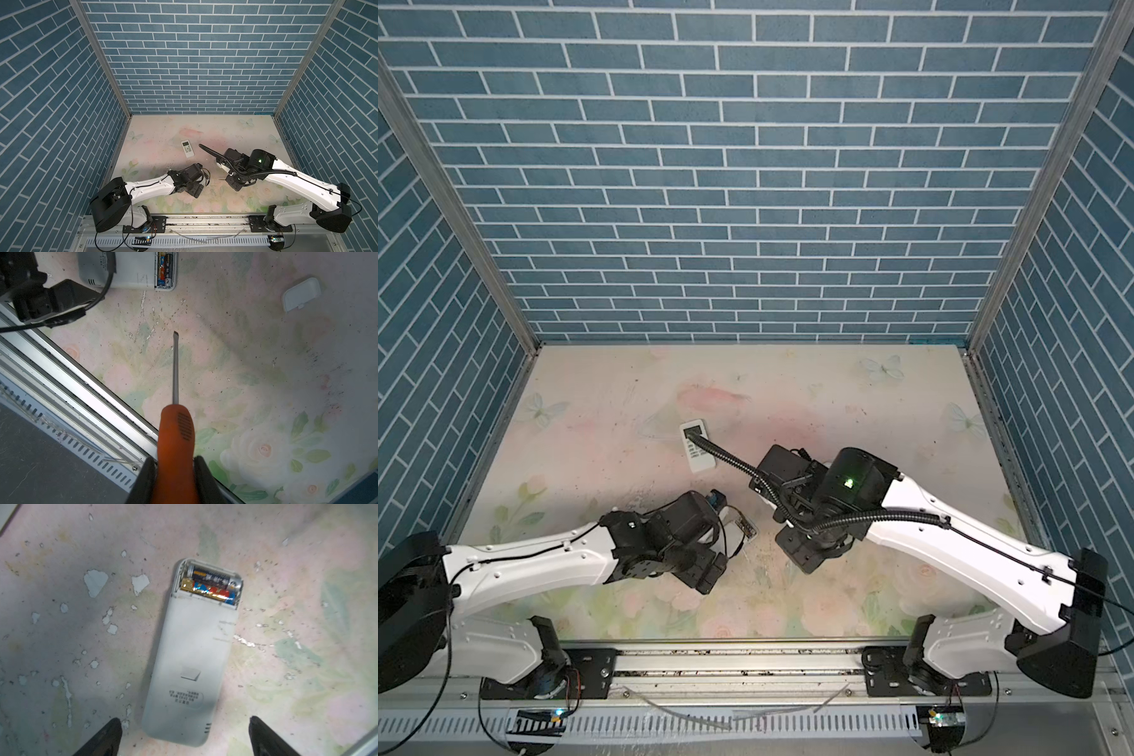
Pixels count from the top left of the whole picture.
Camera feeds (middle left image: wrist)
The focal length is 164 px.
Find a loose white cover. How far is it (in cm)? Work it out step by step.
Location: (302, 293)
Edges: (295, 285), (305, 303)
Apparent size = √((305 − 295)² + (303 − 285)²) = 21 px
True size ≈ 3.2 cm
Depth = focal length × true size / apparent size = 164 × 3.2 / 21 = 25.0 cm
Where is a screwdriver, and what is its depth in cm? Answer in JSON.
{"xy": [174, 433], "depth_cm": 8.9}
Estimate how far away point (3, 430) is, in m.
0.29
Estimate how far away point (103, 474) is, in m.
0.32
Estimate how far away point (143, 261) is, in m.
0.23
